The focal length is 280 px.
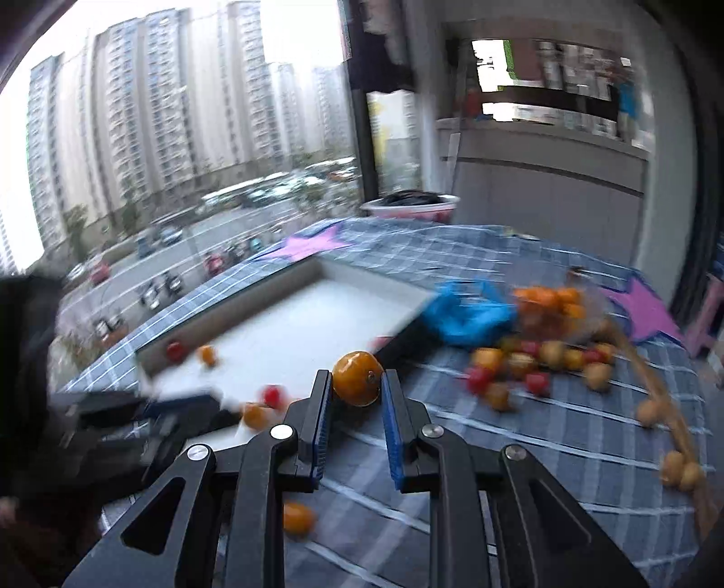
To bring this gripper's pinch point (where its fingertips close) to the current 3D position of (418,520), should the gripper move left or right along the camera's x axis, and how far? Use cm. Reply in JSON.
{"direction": "right", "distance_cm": 3.6}

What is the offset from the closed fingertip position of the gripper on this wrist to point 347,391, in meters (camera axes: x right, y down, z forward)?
(-0.004, -0.001, -0.011)

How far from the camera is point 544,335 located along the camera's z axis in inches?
8.73

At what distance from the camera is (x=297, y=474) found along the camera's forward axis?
65mm

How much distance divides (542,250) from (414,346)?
1.099ft

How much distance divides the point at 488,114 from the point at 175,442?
172.0cm

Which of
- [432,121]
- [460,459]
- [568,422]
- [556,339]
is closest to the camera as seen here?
[460,459]

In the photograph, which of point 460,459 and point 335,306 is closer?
point 460,459

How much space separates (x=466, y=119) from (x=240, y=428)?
156.4 centimetres

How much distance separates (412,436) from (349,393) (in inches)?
1.80

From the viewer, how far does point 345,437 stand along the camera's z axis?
18.5cm

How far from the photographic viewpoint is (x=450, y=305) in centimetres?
25.3

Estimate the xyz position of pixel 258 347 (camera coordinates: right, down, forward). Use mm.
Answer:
(-103, 41, 282)

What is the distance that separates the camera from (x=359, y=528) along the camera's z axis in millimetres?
126

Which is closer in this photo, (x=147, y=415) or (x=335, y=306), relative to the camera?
(x=147, y=415)

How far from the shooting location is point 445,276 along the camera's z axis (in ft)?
1.22

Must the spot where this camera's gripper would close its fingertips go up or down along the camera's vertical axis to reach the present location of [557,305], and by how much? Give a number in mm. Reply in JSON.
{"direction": "up", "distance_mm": 41}

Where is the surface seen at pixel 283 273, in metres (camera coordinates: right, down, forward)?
(-0.098, -0.048, 0.369)

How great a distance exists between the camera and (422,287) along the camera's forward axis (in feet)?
0.97

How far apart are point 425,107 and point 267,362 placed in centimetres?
158.8

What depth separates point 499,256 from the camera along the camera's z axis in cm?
41.0

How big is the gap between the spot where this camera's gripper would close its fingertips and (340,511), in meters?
0.09

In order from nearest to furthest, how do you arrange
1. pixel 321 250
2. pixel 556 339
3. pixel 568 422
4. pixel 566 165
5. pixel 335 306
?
pixel 568 422 < pixel 556 339 < pixel 335 306 < pixel 321 250 < pixel 566 165

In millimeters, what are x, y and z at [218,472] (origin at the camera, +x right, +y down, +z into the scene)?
(-39, 46, 62)

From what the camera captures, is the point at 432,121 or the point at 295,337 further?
the point at 432,121

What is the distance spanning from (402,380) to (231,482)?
17.9 cm

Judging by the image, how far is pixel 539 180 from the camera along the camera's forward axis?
104.3cm
